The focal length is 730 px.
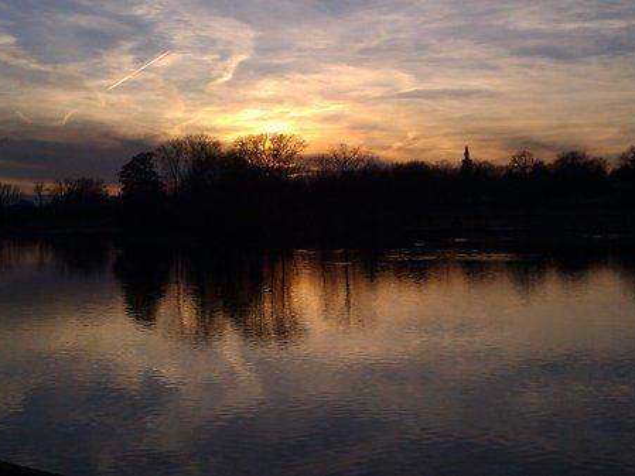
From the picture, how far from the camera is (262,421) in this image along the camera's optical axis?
38.4ft

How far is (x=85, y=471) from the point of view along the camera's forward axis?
9.69 m

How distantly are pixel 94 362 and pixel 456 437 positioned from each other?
8917mm

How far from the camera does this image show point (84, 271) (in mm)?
40299

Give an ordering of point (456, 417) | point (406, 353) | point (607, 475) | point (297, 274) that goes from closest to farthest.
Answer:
1. point (607, 475)
2. point (456, 417)
3. point (406, 353)
4. point (297, 274)

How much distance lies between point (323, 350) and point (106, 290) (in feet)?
53.6

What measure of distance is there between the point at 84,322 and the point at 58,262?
28.8m

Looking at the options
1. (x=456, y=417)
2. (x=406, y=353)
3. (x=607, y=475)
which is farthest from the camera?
(x=406, y=353)

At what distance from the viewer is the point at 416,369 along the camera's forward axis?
1504cm

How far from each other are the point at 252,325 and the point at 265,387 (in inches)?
287

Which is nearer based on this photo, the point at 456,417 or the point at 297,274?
the point at 456,417

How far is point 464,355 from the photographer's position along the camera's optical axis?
53.4 ft

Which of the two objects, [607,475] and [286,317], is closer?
[607,475]

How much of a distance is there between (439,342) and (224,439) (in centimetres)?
808

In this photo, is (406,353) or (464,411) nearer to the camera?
(464,411)

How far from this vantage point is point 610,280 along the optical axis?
29.8 m

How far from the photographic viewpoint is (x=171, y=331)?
800 inches

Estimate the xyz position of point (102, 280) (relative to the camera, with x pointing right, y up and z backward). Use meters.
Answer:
(-10.41, -2.06, -35.11)

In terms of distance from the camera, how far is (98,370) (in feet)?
50.7

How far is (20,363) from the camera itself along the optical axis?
16299 mm

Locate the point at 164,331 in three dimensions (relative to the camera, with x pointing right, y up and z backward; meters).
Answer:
(-4.28, -2.62, -20.38)

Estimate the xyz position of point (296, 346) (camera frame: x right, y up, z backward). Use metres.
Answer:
(-0.52, -2.66, -17.79)

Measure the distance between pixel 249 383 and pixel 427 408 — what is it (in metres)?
3.70
